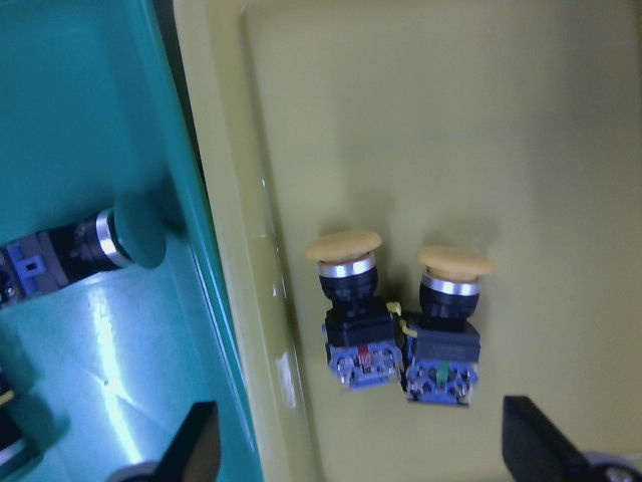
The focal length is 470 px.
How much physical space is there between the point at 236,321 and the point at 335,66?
0.137 metres

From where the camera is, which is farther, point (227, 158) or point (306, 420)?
point (306, 420)

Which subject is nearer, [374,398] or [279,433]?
[279,433]

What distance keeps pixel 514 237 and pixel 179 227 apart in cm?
18.0

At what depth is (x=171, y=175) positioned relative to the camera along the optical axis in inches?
9.55

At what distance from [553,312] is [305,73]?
0.187 meters

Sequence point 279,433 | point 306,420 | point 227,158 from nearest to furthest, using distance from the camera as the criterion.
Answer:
point 227,158, point 279,433, point 306,420

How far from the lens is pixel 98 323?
0.253m

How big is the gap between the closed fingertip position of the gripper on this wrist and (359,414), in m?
0.114

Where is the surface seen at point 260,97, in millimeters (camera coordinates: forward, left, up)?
(238, 32, 73)

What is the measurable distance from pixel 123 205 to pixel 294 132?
91 mm

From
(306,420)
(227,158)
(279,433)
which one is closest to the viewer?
(227,158)

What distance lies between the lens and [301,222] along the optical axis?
0.816 ft

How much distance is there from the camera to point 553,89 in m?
0.242

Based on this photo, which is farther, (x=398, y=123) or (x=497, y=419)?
(x=497, y=419)

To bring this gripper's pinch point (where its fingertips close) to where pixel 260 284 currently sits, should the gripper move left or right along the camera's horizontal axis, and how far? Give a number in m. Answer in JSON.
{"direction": "left", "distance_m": 0.042}

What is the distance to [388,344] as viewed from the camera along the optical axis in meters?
0.229

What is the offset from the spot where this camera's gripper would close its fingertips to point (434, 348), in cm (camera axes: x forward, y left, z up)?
(6.9, -4.3, 0.5)

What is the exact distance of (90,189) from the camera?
0.242 meters

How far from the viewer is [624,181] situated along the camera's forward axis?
25.0 centimetres

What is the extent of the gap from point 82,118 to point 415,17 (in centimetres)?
17.7

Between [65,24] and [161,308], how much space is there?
15.1cm

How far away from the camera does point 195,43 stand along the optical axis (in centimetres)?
20.6

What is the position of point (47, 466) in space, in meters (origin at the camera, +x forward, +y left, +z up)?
(0.264, 0.157, -0.129)

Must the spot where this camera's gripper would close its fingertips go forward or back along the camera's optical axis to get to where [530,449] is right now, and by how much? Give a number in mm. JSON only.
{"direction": "back", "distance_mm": 35}

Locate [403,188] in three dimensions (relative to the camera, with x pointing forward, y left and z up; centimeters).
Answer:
(24.8, -4.3, 2.8)

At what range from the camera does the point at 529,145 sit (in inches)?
9.69
